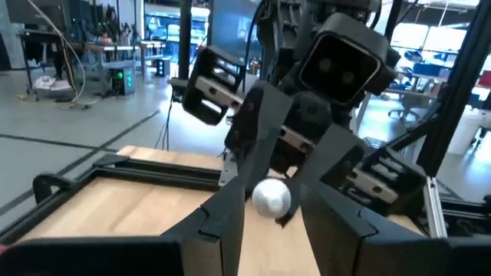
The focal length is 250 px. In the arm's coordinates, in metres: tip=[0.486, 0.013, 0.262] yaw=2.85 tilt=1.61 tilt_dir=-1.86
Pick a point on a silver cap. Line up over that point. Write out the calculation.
Silver cap: at (270, 196)
Where the gripper would land: (269, 191)
Offset right in the picture ~ 0.001 m
Offset up in the picture ~ -0.002 m
Picture right, in the arm's axes = (cos(yaw), sin(yaw)) = (cos(2.85), sin(2.85)) = (-0.958, 0.287)
Picture up, in the arm's axes = (-sin(yaw), cos(yaw)) = (-0.287, -0.958)
Move = offset right * picture right + offset up * picture up = 0.001 * (-0.958, 0.287) + (-0.002) * (-0.287, -0.958) = (0.000, 0.002) m
Target = tip + move = (0.486, 0.013) + (0.000, 0.002) = (0.486, 0.015) m
Length of the move = sqrt(0.000**2 + 0.002**2) = 0.002 m
Lined up before moving (within 0.02 m)? 0.002 < 0.02, so yes
